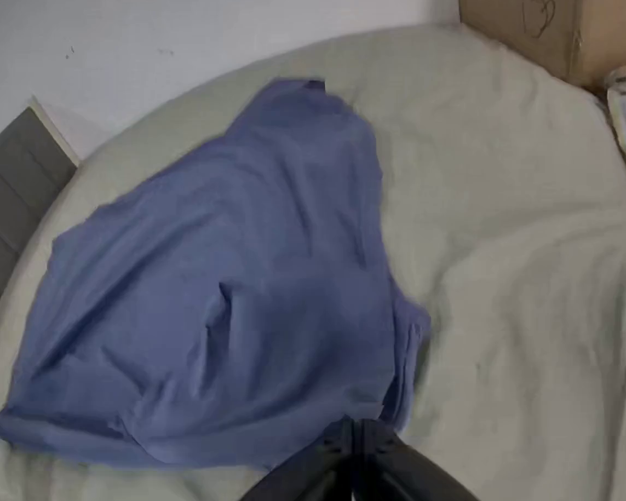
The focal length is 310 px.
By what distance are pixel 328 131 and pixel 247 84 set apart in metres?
0.470

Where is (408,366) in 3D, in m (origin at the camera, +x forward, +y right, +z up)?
(0.174, 0.057, -0.070)

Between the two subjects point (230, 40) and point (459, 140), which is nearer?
point (459, 140)

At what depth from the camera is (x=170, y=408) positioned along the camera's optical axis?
7.81 inches

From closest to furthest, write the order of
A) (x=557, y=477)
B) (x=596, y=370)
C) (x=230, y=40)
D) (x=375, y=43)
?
(x=557, y=477), (x=596, y=370), (x=375, y=43), (x=230, y=40)

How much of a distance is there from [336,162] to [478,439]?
0.934 feet

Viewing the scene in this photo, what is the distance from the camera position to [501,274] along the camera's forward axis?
203 mm

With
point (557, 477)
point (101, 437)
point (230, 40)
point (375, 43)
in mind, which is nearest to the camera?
point (557, 477)

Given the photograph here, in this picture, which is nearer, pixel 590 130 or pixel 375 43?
pixel 590 130

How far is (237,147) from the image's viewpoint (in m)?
0.425

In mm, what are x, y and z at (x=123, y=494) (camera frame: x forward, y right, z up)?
(180, -175, -196)

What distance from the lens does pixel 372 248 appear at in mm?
250

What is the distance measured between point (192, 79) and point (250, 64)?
0.212 m

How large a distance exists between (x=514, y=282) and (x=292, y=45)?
97.9 centimetres

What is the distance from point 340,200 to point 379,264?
0.086m

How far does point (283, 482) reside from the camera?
65 millimetres

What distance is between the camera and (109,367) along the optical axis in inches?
9.76

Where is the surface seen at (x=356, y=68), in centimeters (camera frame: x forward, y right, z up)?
(56.0, 7.5, 36.8)

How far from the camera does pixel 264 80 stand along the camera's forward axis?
687 millimetres

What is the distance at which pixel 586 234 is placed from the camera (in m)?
0.196

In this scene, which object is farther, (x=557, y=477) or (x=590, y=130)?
(x=590, y=130)

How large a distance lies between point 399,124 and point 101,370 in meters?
0.437

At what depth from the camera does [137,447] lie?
189 mm
